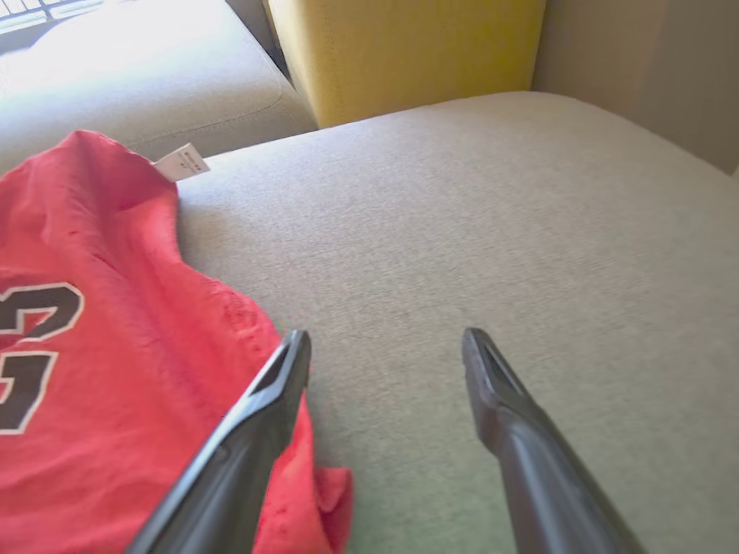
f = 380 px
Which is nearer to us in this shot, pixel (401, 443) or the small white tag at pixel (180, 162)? pixel (401, 443)
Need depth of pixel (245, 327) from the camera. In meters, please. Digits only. 0.18
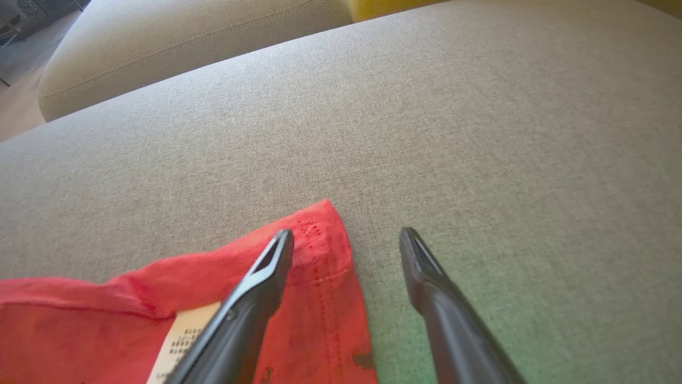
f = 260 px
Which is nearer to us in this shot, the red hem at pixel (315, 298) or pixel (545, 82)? red hem at pixel (315, 298)
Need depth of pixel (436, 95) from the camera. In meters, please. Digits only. 0.17
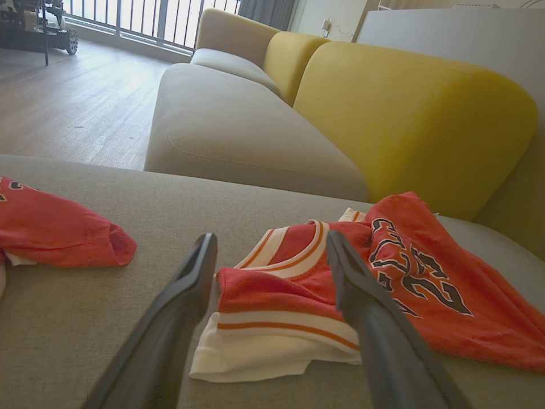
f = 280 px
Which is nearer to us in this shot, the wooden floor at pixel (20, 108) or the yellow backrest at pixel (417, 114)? yellow backrest
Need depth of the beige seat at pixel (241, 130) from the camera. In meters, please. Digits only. 0.69
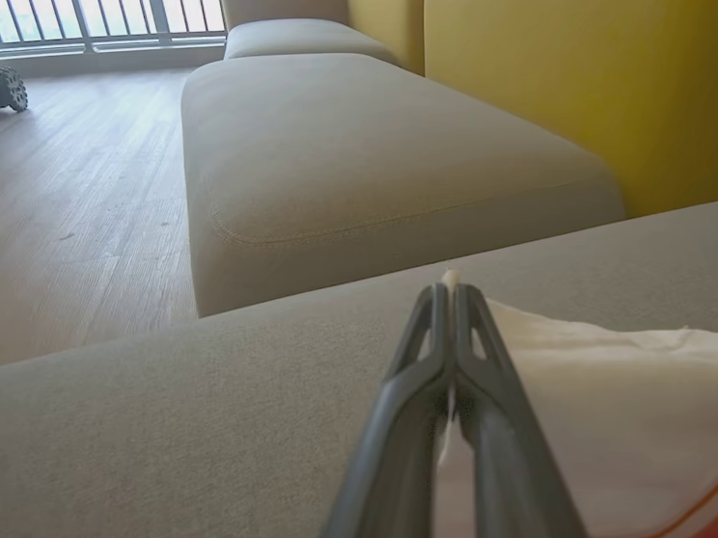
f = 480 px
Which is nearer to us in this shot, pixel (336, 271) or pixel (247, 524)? pixel (247, 524)
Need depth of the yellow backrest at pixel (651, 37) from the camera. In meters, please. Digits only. 0.55
